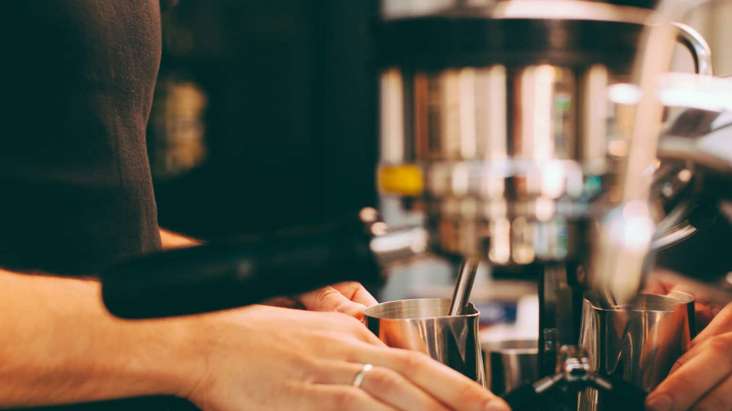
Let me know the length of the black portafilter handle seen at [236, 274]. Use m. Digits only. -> 0.131
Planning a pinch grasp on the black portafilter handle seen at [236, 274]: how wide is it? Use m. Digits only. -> 0.032
